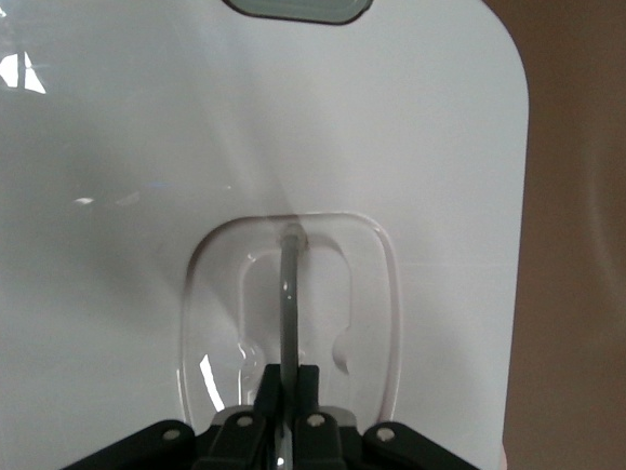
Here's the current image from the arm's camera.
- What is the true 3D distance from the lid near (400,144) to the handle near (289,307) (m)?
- 0.088 metres.
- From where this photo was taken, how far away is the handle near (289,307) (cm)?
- 16.1 centimetres.
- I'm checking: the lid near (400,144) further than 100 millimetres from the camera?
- Yes.
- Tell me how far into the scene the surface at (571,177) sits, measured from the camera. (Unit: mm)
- 483 millimetres.
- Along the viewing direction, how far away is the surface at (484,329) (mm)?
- 212 millimetres.
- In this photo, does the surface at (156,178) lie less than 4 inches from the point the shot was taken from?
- No.
